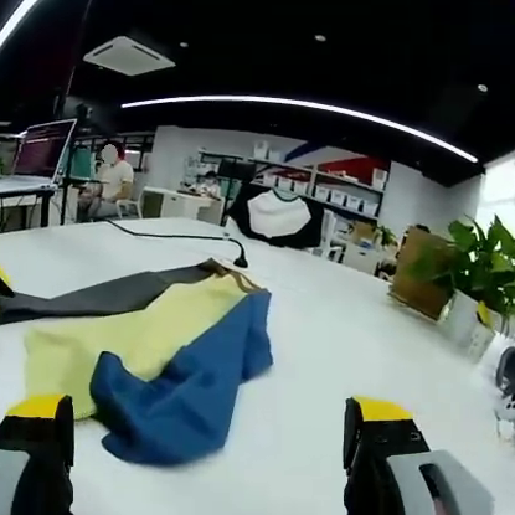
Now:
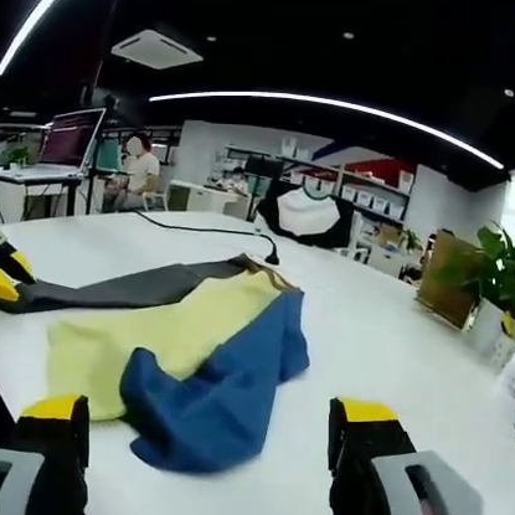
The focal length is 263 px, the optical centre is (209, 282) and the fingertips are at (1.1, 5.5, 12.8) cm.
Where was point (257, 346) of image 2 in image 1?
[220, 347]
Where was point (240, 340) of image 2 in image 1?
[203, 342]
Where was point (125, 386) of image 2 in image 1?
[94, 388]
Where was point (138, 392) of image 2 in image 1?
[105, 393]
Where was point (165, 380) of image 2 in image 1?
[131, 381]
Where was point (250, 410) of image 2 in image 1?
[212, 407]
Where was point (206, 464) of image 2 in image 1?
[170, 458]
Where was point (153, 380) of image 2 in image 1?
[118, 381]
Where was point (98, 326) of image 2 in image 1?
[70, 334]
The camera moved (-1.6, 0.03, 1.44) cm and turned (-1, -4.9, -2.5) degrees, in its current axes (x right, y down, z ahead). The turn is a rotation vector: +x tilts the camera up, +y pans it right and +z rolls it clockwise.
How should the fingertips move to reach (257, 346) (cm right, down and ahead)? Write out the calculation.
In image 1: (220, 347)
Lens distortion: too large to triangulate
Estimated depth ≈ 25.2 cm
Right of the camera ≈ 4.8 cm
Down from the camera ≈ 6.4 cm
From the fingertips = (right, down, depth) − fingertips = (4.8, 6.4, 25.2) − (1.1, 5.5, 12.8) = (3.7, 0.9, 12.4) cm
Would closing now pinch that exact spot? no
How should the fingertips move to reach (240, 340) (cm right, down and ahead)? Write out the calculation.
In image 1: (203, 342)
Lens distortion: small
Without the rotation = (203, 342) rotated by (1, 4.9, 2.5) degrees = (223, 337)
Parallax in x = 223 − 240 = -17 px
Pixels from centre = 223 − 209 = 14 px
Depth = (focal length × move right − pixels from centre × move ahead) / parallax = (263 × (-1.6) − 14 × 1.44) / (-17) = (-420.8 − 20.16) / (-17) = -440.96 / (-17) = 25.9 cm
Right of the camera ≈ 3.1 cm
Down from the camera ≈ 5.9 cm
From the fingertips = (right, down, depth) − fingertips = (3.1, 5.9, 25.9) − (1.1, 5.5, 12.8) = (2.0, 0.4, 13.1) cm
Would closing now pinch that exact spot? no
